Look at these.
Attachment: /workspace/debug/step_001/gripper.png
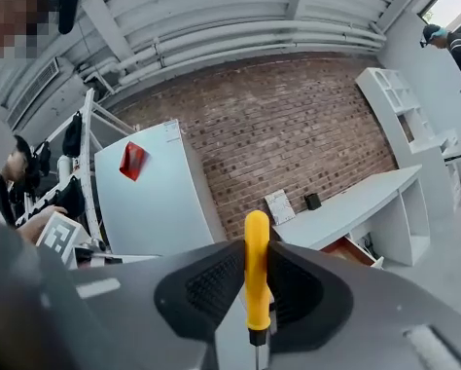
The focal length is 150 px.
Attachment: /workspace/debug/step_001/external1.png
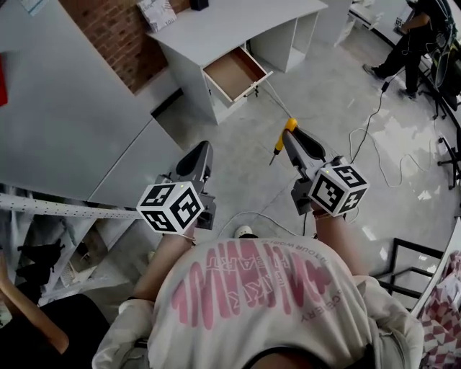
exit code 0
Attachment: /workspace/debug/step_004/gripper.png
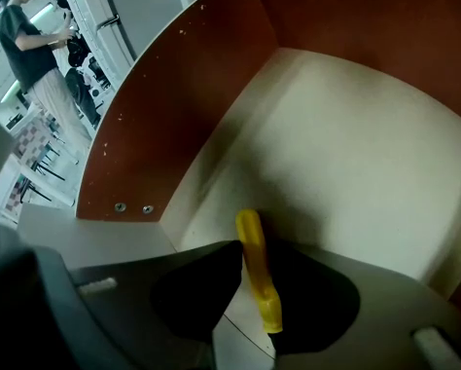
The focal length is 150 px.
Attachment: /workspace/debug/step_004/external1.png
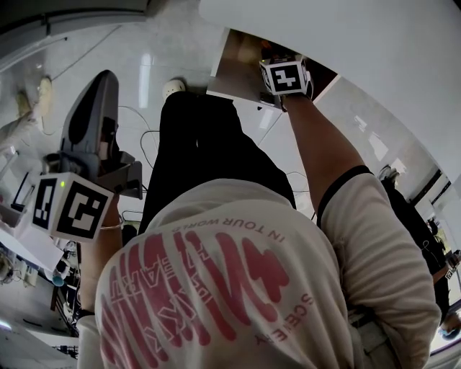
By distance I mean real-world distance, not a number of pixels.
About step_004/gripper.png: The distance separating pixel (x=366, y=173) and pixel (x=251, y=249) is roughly ten centimetres.
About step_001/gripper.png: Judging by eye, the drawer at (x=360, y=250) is fifty-five centimetres from the camera.
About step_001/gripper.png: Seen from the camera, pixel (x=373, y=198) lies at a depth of sixty-four centimetres.
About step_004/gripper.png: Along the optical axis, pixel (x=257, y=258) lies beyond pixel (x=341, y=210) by two centimetres.
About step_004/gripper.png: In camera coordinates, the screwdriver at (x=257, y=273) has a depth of eleven centimetres.
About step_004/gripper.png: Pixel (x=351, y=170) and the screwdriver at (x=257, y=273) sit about eleven centimetres from each other.
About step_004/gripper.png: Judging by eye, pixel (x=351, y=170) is eight centimetres from the camera.
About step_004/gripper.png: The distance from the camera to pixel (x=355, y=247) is eight centimetres.
